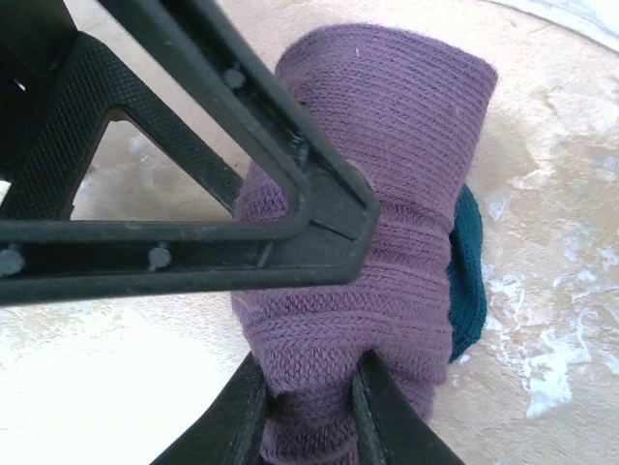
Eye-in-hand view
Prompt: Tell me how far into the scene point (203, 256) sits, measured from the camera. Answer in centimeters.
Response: 6.6 centimeters

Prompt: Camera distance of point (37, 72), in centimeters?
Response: 9.2 centimeters

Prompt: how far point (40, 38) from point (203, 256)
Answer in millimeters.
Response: 72 millimeters

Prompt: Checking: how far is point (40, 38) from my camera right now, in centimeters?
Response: 9.0 centimeters

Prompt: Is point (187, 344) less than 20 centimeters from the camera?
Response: yep

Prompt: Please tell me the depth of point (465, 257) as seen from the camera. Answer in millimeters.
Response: 113 millimeters

